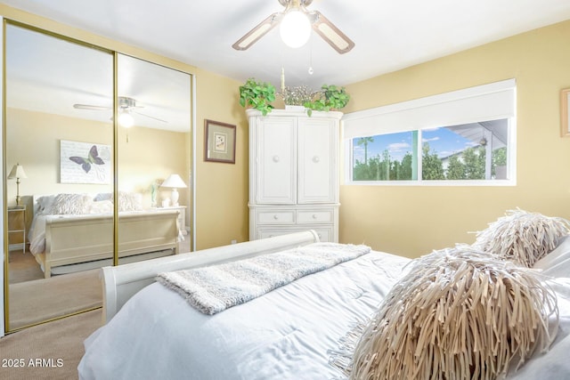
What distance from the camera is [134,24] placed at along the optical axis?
2209 mm

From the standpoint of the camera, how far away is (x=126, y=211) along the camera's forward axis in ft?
8.34

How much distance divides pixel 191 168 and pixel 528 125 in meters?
3.21

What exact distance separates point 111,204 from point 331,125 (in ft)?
8.18

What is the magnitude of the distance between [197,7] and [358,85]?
2.07 meters

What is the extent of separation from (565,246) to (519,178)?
5.26 feet

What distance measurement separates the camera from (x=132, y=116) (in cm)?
255

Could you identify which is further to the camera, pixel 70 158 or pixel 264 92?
pixel 264 92

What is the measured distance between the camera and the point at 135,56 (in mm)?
2572

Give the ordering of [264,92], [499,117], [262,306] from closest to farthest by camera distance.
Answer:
[262,306] → [499,117] → [264,92]

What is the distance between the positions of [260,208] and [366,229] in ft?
4.30

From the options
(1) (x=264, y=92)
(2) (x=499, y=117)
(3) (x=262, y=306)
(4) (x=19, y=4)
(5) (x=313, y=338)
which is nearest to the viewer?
(5) (x=313, y=338)

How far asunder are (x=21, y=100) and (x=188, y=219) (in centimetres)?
167

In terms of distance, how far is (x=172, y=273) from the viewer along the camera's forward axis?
3.92 feet

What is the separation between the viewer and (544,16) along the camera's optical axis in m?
2.04

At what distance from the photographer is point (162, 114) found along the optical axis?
278cm

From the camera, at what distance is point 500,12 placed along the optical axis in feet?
6.59

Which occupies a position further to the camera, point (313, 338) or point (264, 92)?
point (264, 92)

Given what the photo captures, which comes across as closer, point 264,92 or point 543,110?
point 543,110

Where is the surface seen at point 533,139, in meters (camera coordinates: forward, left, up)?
(2.22, -2.07, 0.42)

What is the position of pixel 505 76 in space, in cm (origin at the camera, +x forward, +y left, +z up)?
(233, -193, 99)

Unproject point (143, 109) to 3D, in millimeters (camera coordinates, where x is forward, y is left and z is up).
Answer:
(2629, 1397, 793)

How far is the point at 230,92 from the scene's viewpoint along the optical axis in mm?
3320
